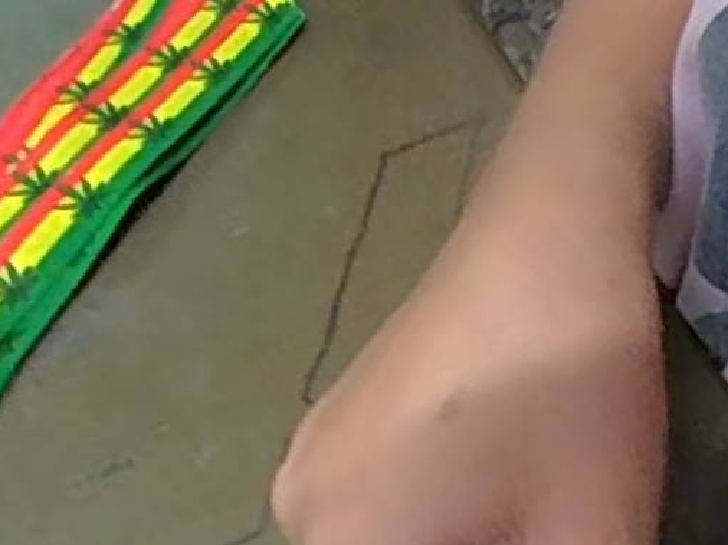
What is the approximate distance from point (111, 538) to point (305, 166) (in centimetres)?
12.6

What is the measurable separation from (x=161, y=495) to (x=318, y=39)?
17.4 centimetres

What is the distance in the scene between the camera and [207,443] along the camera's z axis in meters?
0.276

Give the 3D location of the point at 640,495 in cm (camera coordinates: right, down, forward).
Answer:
(5.0, 4.0, 19.0)

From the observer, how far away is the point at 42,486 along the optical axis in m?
0.275

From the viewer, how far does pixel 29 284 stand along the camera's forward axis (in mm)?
310

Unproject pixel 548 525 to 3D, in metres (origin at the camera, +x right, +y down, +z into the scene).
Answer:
(0.033, 0.044, 0.189)

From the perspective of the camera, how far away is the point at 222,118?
0.350m

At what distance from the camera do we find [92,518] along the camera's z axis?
268 millimetres

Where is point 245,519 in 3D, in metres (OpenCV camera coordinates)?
(-0.026, 0.057, 0.262)

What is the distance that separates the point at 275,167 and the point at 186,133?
3.1 centimetres

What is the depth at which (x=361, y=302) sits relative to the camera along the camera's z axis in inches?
11.84

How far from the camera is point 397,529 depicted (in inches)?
7.37

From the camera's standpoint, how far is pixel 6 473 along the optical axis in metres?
0.278

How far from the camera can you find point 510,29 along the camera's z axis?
0.714 m
